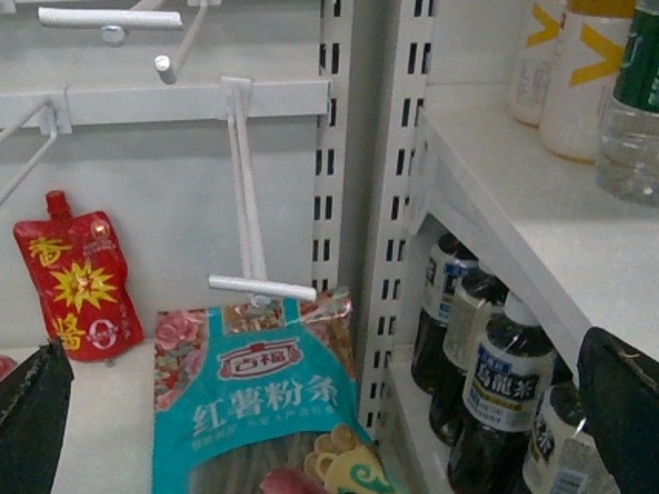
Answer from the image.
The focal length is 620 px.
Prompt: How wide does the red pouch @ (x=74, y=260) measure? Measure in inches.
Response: 3.4 inches.

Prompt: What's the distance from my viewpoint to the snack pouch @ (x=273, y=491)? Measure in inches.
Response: 17.2 inches.

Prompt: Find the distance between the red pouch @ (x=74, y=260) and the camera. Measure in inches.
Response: 23.1 inches.

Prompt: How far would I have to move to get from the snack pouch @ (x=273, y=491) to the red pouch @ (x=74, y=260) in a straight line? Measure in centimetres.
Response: 28.5 centimetres.

